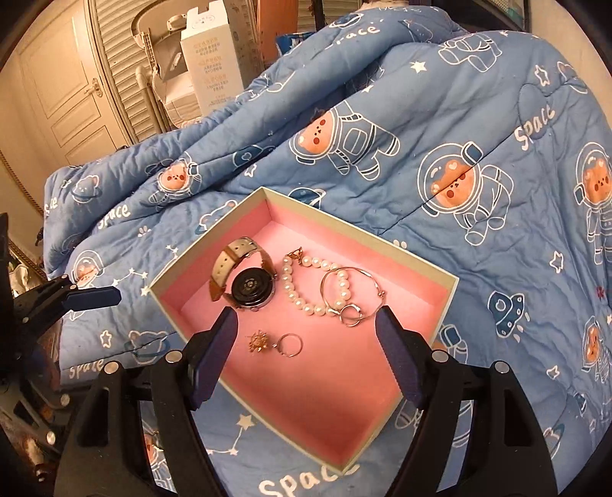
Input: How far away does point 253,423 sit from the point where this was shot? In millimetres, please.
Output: 137 millimetres
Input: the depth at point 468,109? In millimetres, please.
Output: 144 millimetres
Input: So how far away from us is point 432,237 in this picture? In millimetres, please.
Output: 209 millimetres
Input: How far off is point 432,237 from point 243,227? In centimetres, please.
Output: 19.1 centimetres
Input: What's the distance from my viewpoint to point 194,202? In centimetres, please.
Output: 29.3 centimetres
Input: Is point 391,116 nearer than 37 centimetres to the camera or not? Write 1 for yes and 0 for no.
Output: 1
